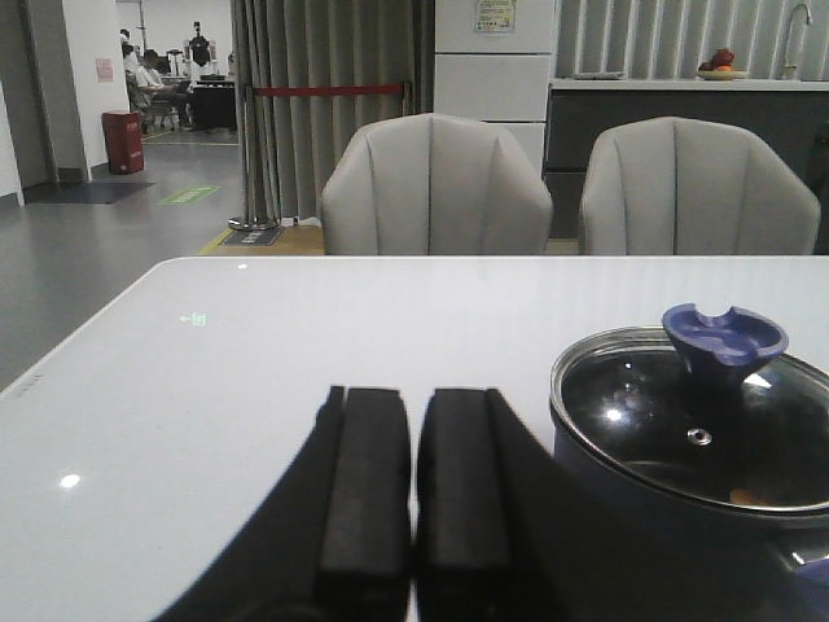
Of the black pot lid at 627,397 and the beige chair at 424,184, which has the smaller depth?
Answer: Closer: the black pot lid
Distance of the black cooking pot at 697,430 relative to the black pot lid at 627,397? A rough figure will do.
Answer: Looks like 5 centimeters.
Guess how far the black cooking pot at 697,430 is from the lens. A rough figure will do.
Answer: It's about 32 centimeters away.
